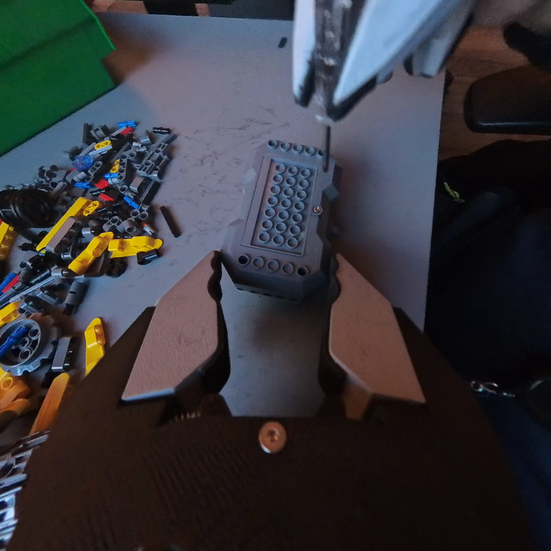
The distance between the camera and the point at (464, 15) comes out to 0.08 meters.
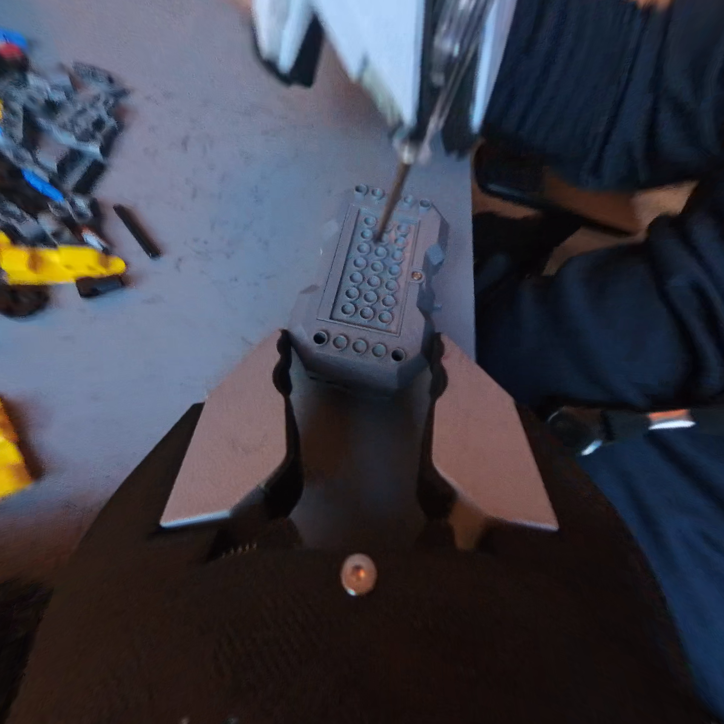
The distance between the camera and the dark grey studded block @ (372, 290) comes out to 0.13 meters.
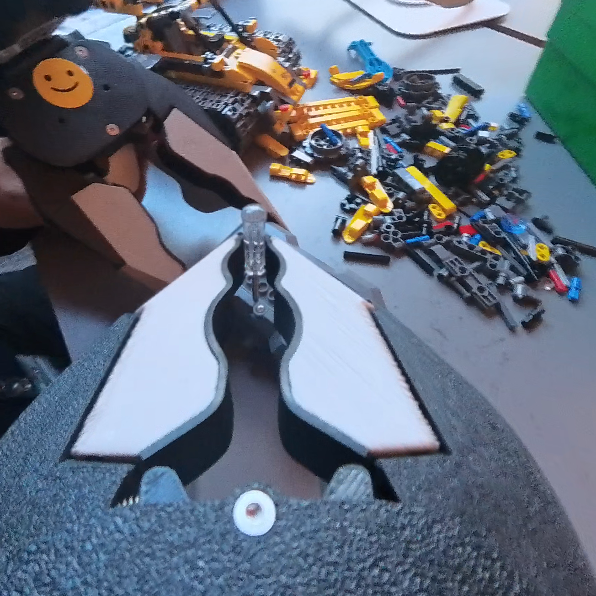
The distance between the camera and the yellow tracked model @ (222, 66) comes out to 0.28 meters.
